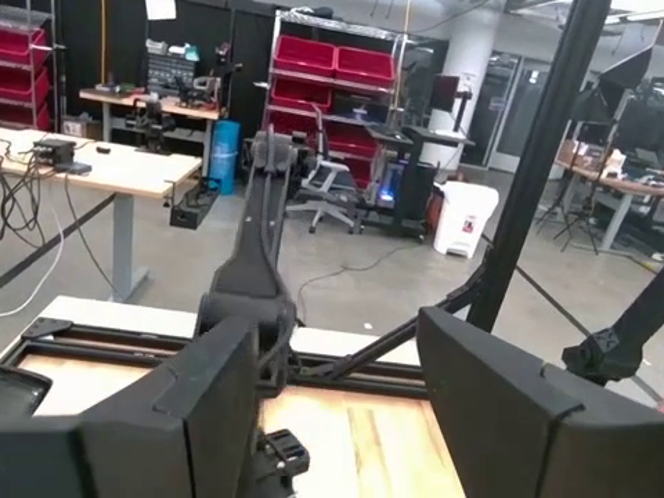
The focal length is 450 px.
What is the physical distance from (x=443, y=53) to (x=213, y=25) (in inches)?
95.57

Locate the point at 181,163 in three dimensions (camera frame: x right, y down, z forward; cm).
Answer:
(-77.6, -43.8, 225.9)

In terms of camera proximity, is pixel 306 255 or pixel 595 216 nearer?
pixel 306 255

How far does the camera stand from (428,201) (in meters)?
4.307

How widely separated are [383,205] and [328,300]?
174.7cm

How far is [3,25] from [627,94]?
19.070ft

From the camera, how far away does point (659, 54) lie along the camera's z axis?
475.1cm

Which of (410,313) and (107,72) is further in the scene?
(107,72)

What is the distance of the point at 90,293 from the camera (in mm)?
2387

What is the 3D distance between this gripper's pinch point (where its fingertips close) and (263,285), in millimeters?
291

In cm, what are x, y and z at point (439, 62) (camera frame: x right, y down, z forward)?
(114.0, -199.7, 489.3)

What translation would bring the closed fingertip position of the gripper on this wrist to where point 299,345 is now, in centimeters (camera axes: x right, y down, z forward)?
(-6.6, 16.4, 74.6)

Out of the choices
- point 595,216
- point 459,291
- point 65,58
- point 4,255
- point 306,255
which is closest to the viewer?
point 459,291

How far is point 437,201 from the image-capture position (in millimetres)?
4223

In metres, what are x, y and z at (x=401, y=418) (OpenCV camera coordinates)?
(0.114, 0.280, 0.743)

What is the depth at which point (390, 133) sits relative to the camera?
4095 millimetres

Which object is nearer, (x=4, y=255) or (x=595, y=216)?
(x=4, y=255)

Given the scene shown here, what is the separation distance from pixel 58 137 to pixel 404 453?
2133 mm

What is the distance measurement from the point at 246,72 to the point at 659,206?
468.0 centimetres

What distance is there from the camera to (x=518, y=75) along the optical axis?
16.798 feet

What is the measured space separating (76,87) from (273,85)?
187.9 centimetres

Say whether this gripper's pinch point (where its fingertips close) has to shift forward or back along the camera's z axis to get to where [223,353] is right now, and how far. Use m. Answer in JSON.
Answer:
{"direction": "back", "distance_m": 0.032}

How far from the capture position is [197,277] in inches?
110.84

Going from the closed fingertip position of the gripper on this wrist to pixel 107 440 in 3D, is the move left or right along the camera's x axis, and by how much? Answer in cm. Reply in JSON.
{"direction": "left", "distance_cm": 2.2}

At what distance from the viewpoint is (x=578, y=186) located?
561.9 cm

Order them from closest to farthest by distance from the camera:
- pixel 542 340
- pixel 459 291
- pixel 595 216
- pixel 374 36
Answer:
pixel 459 291 < pixel 542 340 < pixel 374 36 < pixel 595 216

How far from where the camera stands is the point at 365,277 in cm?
334.1
